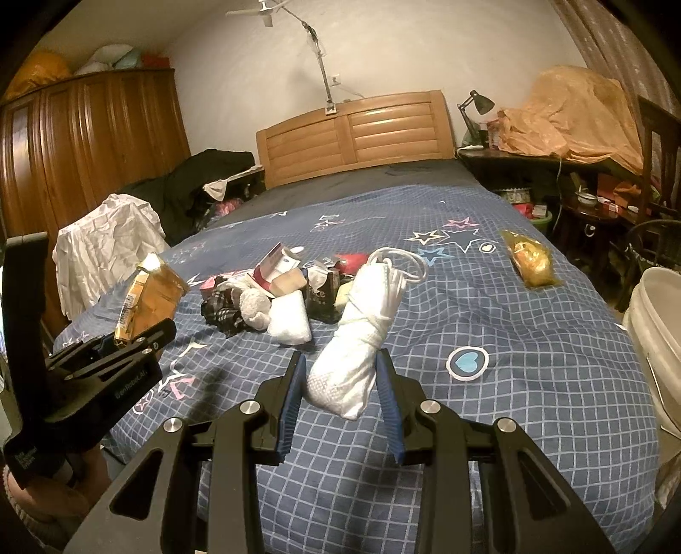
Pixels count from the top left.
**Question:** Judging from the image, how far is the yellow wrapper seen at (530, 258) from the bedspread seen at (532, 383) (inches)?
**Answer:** 7.0

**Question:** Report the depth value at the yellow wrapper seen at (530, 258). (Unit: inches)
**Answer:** 10.3

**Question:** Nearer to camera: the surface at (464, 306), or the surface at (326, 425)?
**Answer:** surface at (326, 425)

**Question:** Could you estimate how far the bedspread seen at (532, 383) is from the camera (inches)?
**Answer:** 6.0

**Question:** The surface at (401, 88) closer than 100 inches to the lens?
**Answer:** Yes

